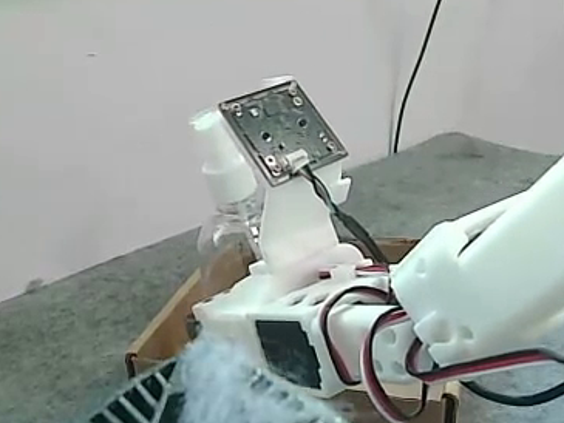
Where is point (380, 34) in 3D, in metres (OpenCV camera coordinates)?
(0.091, -0.164, 0.680)

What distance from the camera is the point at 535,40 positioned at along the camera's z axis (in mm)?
851

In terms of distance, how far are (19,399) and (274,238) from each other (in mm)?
193

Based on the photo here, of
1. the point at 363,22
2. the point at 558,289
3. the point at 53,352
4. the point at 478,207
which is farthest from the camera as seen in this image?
the point at 363,22

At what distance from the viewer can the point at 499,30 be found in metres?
0.801

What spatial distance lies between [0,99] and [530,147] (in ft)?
2.162

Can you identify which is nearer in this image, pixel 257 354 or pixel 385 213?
pixel 257 354

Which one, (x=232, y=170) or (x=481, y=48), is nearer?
(x=232, y=170)

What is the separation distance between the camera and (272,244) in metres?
0.273

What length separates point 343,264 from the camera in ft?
0.897

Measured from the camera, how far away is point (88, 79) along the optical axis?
48.9cm

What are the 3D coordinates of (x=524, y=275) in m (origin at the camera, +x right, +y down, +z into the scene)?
(0.066, 0.018, 0.197)

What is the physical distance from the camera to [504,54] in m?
0.818

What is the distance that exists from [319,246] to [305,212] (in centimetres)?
1.7

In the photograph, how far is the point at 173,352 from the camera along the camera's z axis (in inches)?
14.23

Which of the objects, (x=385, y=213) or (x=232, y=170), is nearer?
(x=232, y=170)

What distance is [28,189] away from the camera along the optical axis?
1.556 feet

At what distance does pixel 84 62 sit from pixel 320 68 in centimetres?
23.1

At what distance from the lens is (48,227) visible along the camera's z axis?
0.491 metres

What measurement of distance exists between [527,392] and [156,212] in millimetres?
310

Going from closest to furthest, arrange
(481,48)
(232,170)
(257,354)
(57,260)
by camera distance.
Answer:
(257,354) → (232,170) → (57,260) → (481,48)

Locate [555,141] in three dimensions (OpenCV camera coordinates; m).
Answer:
(0.341, -0.087, 0.931)

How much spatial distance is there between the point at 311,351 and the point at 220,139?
123mm
